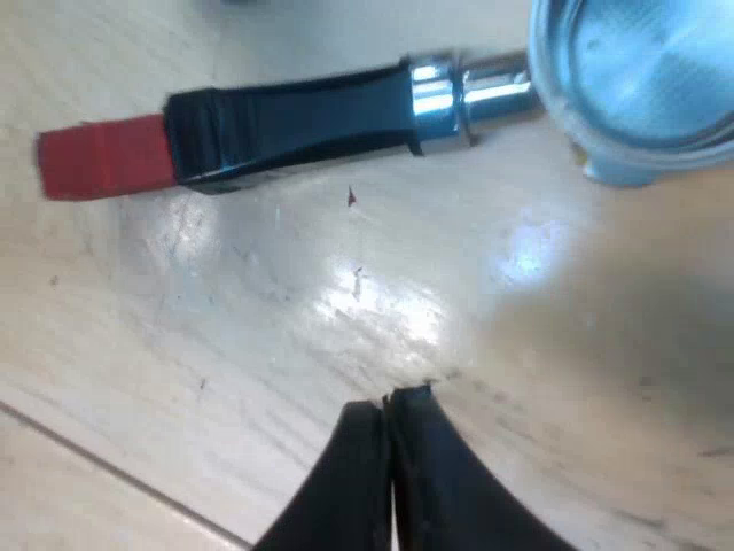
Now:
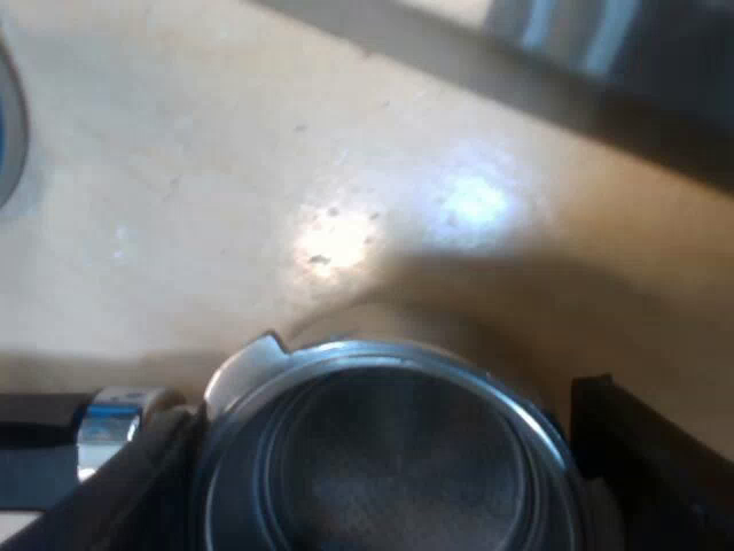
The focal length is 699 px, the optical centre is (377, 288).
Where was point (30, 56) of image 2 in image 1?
out of view
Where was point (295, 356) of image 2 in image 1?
out of view
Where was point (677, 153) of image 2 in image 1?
out of view
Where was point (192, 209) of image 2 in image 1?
out of view
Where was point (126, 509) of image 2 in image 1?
on the gripper
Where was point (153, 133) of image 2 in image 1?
out of view
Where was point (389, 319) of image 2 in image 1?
out of view
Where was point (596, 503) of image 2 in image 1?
out of view
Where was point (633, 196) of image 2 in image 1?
out of view
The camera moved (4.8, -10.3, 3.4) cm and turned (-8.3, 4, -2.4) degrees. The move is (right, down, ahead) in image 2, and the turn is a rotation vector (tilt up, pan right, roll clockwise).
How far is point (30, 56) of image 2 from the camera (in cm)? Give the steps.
In image 1: out of view, so can't triangulate
Estimated depth ≈ 14.1 cm
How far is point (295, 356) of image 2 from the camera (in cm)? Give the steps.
In image 1: out of view, so can't triangulate
Estimated depth ≈ 9.9 cm
